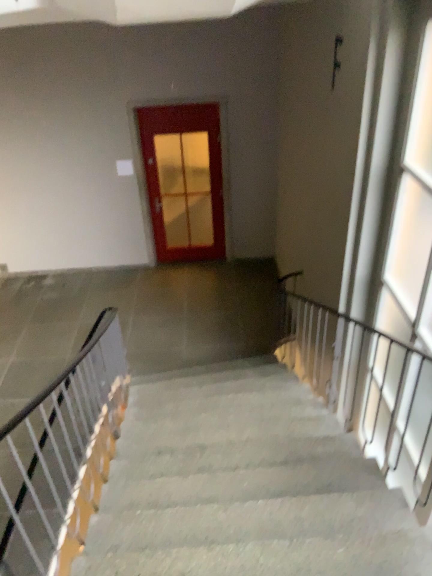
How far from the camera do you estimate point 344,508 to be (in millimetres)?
2404

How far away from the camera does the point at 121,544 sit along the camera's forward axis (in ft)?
7.03

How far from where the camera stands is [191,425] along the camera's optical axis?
11.9 feet

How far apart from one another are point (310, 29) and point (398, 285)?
88.0 inches

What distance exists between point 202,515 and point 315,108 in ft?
10.4

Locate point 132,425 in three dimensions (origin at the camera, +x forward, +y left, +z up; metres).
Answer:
(3.69, 0.63, -1.10)

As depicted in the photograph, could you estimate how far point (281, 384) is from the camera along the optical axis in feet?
14.5

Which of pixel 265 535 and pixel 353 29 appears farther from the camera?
pixel 353 29

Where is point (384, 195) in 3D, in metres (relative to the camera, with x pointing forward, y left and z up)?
(3.36, -1.18, 0.60)

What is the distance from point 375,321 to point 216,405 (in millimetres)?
1455

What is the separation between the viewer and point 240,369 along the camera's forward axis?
193 inches

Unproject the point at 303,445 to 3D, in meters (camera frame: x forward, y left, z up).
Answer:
(3.12, -0.57, -1.06)

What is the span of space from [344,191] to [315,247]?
66 cm

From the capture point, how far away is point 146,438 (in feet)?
11.2

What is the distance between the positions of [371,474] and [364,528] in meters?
0.56

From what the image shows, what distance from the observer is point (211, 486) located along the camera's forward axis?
2693 mm

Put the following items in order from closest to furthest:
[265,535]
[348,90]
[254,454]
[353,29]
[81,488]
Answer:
[265,535] < [81,488] < [254,454] < [353,29] < [348,90]

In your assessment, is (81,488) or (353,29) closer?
(81,488)

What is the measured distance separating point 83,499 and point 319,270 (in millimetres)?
2928

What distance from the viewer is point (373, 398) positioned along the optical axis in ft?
9.92

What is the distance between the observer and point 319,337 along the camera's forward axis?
4.37 m

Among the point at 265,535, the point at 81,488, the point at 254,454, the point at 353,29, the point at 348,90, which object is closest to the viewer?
the point at 265,535
